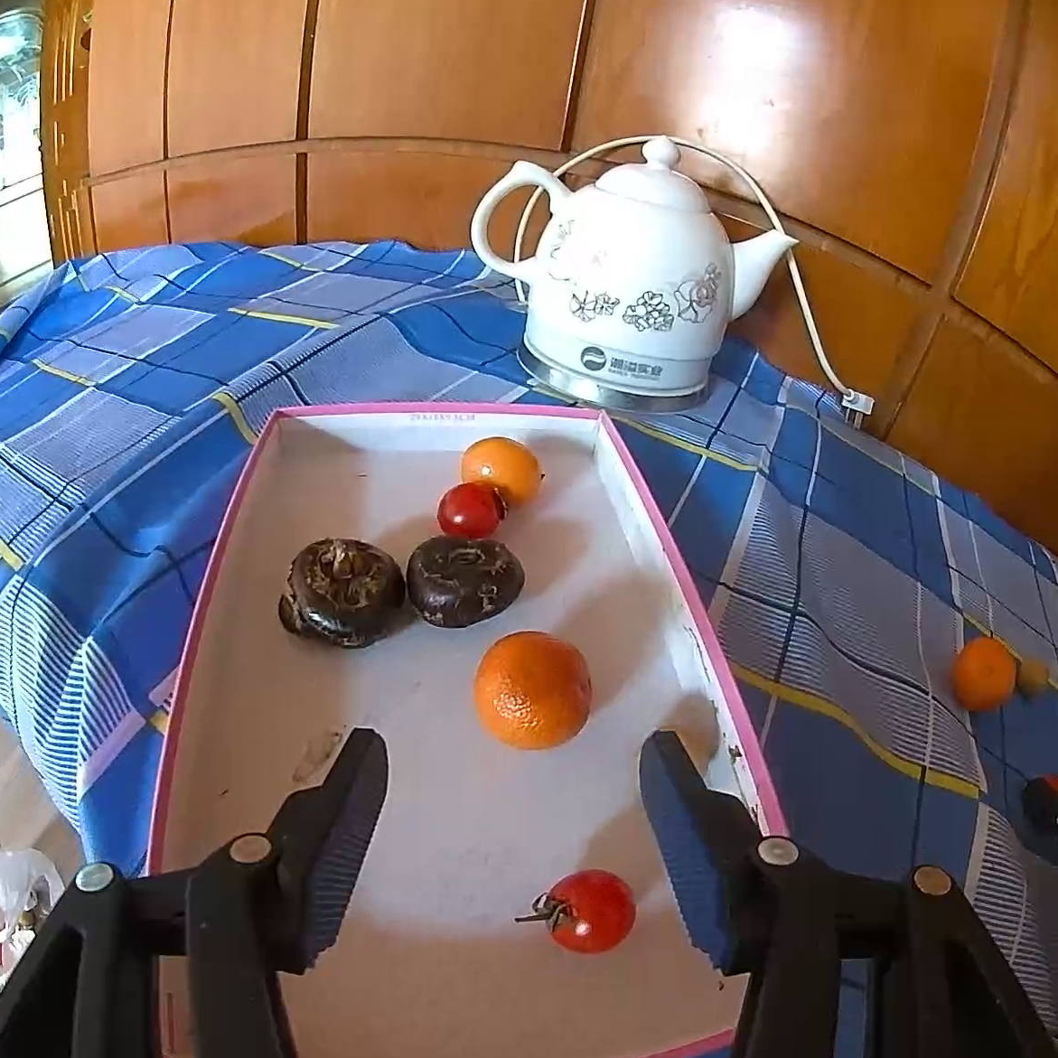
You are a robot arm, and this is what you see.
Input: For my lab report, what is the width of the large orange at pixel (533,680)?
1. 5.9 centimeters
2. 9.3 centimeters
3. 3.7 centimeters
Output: 3.
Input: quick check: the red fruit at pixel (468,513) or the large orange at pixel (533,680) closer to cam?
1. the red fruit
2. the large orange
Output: 2.
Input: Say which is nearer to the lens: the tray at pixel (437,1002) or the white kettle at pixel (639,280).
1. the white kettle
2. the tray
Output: 2.
